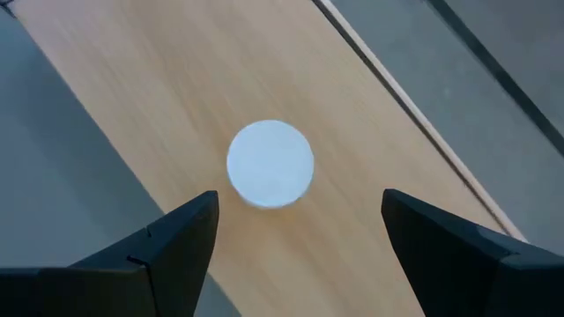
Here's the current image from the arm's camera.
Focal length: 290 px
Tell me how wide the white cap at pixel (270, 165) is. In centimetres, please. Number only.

4.3

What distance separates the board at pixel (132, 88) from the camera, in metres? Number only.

0.209

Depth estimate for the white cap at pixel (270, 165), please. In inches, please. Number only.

5.7

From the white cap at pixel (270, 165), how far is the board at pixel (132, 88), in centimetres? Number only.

13.3

